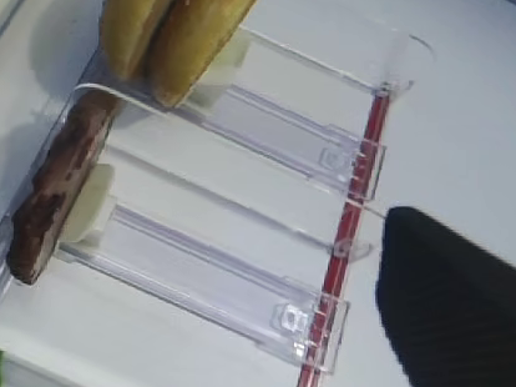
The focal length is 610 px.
Prompt: Say whether the rack @ x=269, y=144 is less than 60 centimetres from the pincer tips. True or false?
Response: true

